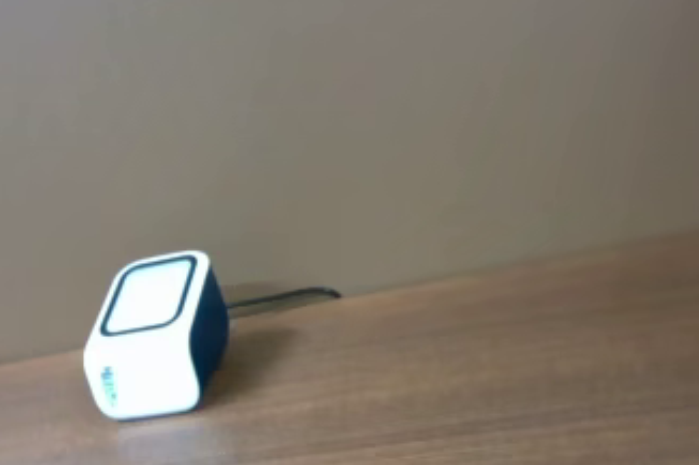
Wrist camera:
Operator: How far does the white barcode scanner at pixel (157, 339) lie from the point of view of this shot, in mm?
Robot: 511mm from the camera.
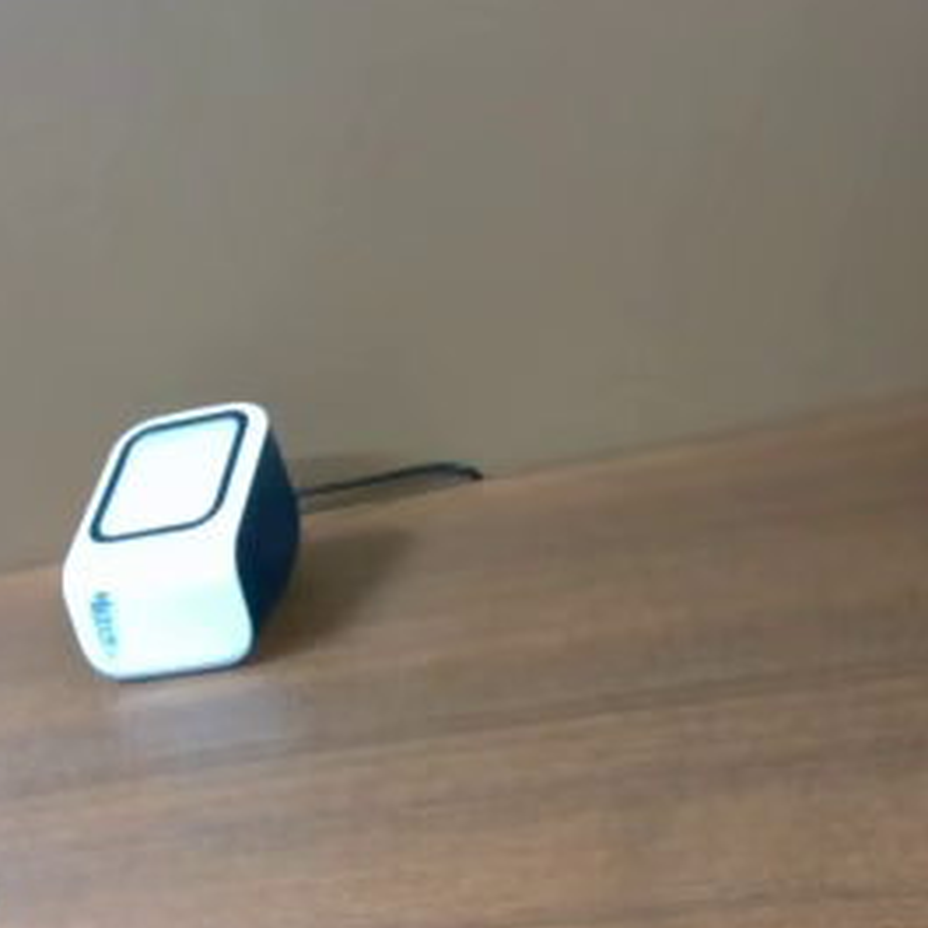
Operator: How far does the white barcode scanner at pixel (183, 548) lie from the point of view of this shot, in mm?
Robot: 511mm from the camera.
